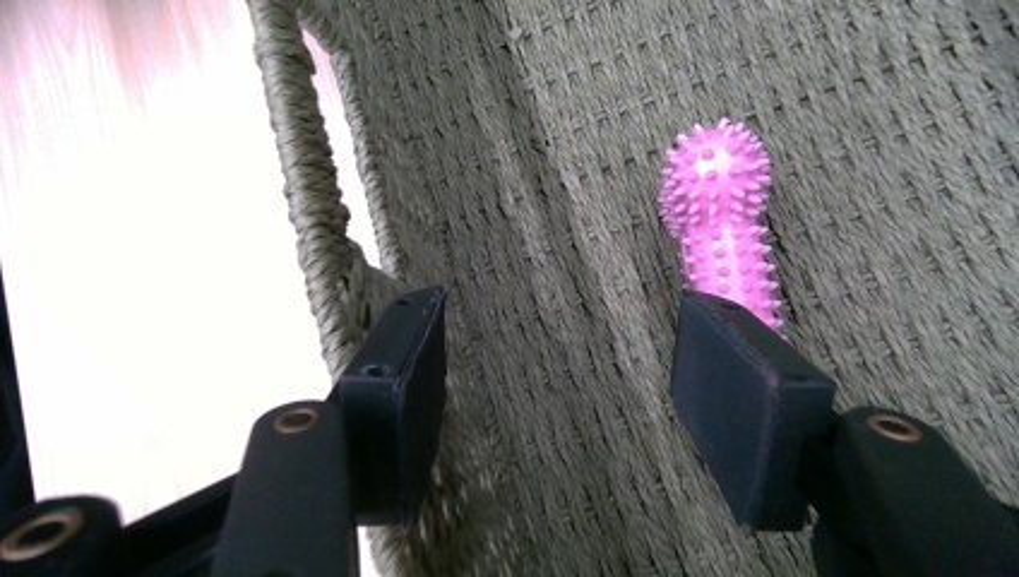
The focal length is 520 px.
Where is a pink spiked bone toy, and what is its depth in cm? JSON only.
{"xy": [717, 174], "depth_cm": 15.9}
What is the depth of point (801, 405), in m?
0.069
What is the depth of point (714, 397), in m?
0.087
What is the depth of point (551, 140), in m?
0.226
